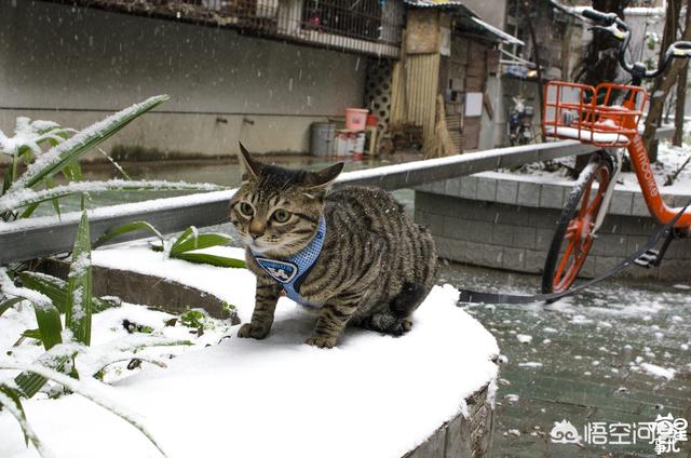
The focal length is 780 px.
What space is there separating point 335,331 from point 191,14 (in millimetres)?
13102

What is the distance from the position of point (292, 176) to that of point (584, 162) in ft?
22.4

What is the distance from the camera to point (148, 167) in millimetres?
14539

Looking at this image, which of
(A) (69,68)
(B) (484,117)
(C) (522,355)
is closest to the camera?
(C) (522,355)

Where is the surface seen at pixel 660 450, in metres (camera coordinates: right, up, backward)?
(1.51, -1.07, -3.75)

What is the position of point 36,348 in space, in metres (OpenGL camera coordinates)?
(-1.06, -0.41, -2.68)

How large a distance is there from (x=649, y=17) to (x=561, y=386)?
10.4 metres

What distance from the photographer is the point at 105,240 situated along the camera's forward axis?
2.54 m

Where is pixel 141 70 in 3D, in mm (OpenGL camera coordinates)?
(-3993, 3103, -15336)

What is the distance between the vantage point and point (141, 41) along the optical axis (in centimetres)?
1529

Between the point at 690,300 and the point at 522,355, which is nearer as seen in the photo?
the point at 522,355

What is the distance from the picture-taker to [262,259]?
226 centimetres

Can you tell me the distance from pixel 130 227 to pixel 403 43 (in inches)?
814

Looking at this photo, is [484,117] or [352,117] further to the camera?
[484,117]

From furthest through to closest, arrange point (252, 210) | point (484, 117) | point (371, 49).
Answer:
point (484, 117), point (371, 49), point (252, 210)

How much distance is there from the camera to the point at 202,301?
3256mm

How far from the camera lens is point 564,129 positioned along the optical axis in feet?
20.0

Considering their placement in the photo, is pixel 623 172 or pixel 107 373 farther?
pixel 623 172

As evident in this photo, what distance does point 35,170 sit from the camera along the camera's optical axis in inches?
91.3

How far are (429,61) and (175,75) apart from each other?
866cm

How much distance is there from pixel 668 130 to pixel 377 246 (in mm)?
9607

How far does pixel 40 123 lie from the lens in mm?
3143

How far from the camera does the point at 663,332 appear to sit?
588cm
